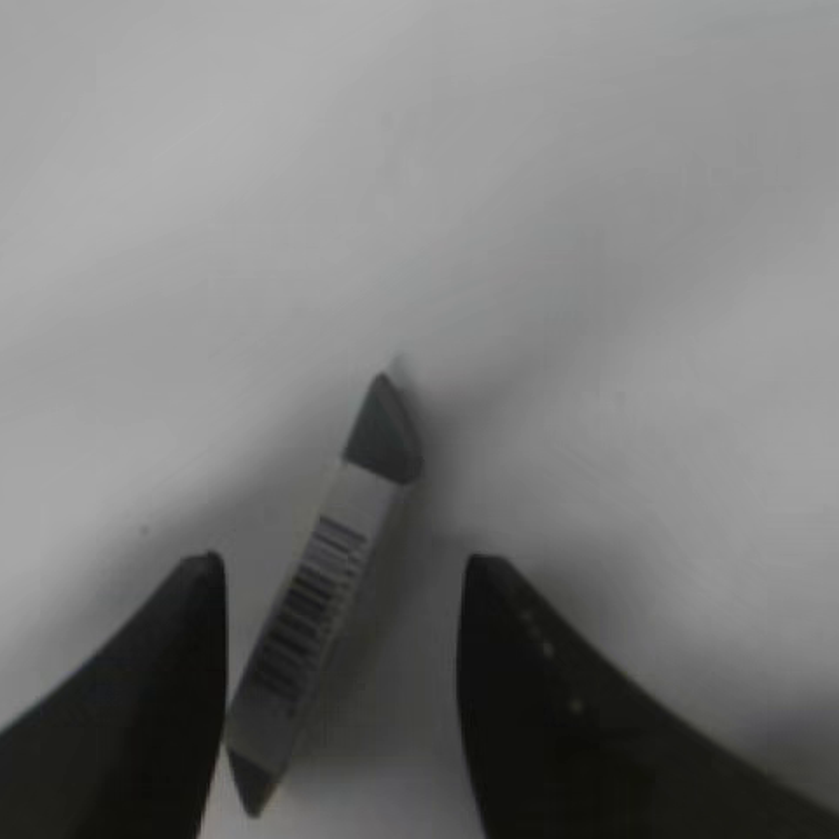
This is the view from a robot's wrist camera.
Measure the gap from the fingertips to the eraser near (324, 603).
Around 0.6cm to the eraser near (324, 603).
